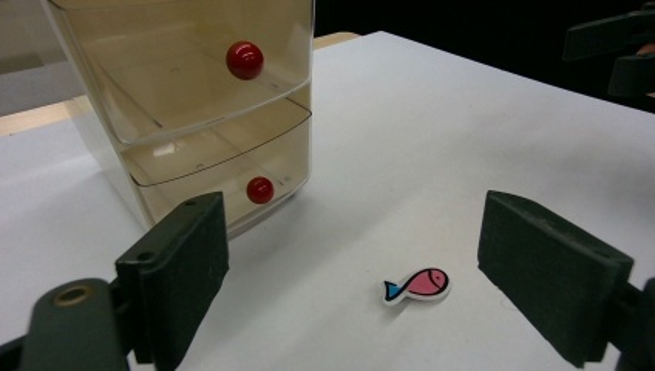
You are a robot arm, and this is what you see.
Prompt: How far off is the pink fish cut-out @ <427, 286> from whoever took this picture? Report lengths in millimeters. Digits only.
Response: 218

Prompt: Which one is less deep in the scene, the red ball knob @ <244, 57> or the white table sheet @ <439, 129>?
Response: red ball knob

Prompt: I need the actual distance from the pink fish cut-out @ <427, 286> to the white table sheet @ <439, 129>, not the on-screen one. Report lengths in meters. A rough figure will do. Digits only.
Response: 0.22

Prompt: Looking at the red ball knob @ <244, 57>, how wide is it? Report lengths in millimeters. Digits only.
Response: 17

